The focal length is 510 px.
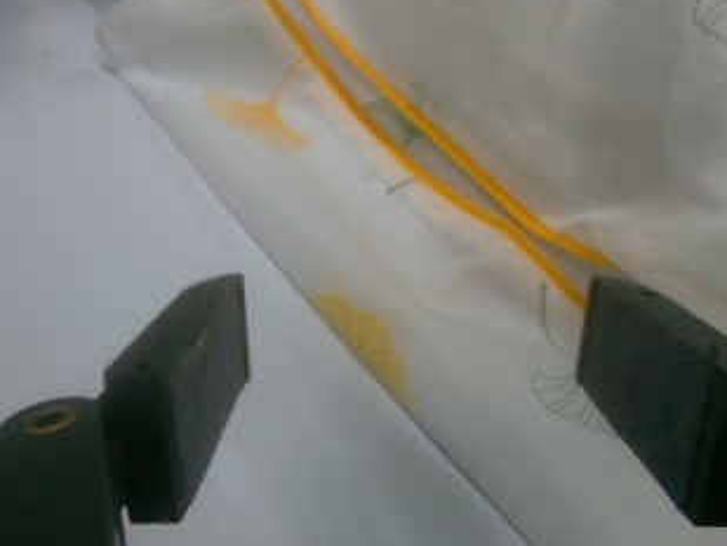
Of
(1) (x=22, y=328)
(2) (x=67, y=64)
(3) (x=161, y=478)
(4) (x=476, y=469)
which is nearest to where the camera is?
(3) (x=161, y=478)

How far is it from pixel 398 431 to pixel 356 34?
0.573ft

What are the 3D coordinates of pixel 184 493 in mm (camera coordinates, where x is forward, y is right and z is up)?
(69, -24, -30)

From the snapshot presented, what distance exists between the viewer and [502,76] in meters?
0.188

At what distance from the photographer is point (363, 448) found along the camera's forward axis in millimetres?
150

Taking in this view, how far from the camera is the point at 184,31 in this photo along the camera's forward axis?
9.58 inches

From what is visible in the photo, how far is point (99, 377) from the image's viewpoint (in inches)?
6.24

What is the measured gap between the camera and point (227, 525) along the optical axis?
0.137 m

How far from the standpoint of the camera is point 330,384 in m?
0.161

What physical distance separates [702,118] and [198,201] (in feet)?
0.566

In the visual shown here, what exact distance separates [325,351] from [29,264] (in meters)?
0.111

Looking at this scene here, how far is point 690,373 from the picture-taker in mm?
71

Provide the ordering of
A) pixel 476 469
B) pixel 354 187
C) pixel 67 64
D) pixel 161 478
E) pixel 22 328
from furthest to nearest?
1. pixel 67 64
2. pixel 354 187
3. pixel 22 328
4. pixel 476 469
5. pixel 161 478

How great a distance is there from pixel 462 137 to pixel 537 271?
0.063 metres

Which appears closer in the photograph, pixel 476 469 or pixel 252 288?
pixel 476 469

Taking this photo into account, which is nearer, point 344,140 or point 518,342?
point 518,342

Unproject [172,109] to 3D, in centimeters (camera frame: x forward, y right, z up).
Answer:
(22.8, -8.5, 7.3)

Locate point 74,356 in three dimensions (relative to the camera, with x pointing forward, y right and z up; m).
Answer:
(0.162, -0.092, -0.027)

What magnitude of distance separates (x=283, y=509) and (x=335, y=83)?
0.597 ft

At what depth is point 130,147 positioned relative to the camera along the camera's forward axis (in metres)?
0.215

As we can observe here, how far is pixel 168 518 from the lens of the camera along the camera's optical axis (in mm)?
68

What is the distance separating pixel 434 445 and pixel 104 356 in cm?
10.7

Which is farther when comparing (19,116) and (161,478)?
(19,116)
